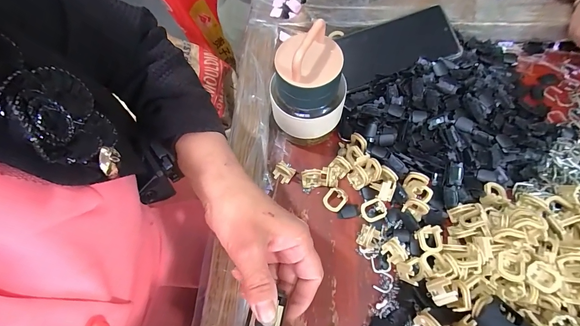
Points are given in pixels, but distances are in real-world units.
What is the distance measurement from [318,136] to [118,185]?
0.637ft

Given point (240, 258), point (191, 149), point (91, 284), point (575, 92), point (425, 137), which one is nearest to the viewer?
point (91, 284)

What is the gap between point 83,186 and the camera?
154 millimetres

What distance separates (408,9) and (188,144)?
32.3 centimetres

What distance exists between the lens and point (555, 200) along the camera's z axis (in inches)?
11.26

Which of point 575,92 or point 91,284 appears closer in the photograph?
point 91,284

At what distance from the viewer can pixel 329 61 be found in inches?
9.74

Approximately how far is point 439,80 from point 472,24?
0.109 meters

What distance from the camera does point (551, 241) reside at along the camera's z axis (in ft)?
0.842

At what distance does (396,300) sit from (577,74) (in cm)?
36.1

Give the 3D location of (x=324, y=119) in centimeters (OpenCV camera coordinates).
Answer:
(3.4, -4.3, 27.8)

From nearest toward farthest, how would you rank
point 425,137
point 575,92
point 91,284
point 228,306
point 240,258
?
point 91,284 < point 240,258 < point 228,306 < point 425,137 < point 575,92

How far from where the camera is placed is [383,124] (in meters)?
0.315

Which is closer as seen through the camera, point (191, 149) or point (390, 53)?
point (191, 149)

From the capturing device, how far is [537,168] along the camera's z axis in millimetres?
302

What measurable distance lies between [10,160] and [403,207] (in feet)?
1.005

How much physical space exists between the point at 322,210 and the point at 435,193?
0.398 ft

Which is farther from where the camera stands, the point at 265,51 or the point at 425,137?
the point at 265,51

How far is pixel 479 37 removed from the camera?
36.0 cm

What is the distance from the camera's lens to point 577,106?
0.339 m

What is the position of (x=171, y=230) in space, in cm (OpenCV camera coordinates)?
(-13.1, 7.4, 31.4)

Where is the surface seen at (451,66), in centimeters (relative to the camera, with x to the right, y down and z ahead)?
(18.5, -11.1, 32.5)

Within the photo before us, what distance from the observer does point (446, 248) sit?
0.272 meters
